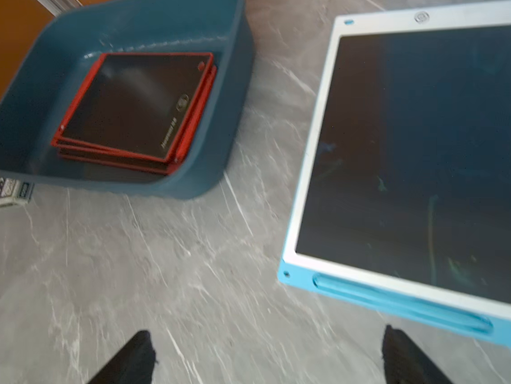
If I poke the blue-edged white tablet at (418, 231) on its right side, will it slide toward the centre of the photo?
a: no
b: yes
b: yes
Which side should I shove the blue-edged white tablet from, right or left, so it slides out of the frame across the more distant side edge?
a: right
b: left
a: right
